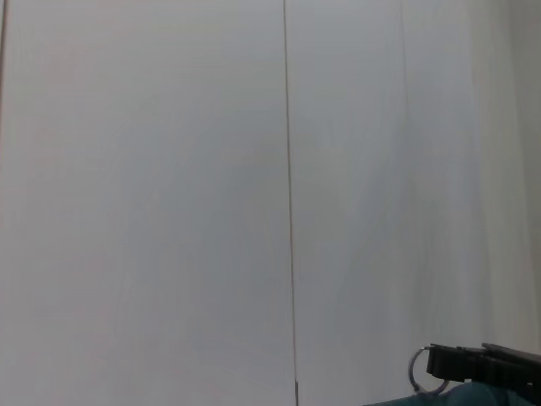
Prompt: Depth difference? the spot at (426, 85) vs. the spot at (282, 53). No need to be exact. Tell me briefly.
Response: Roughly 0.36 meters farther from the camera.

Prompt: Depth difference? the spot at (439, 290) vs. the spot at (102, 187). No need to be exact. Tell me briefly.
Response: Roughly 0.54 meters farther from the camera.

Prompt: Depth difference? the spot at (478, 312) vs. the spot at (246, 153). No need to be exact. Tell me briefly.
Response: Roughly 0.52 meters farther from the camera.

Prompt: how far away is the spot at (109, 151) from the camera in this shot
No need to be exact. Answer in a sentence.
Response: The camera is 0.52 meters from the spot at (109, 151).

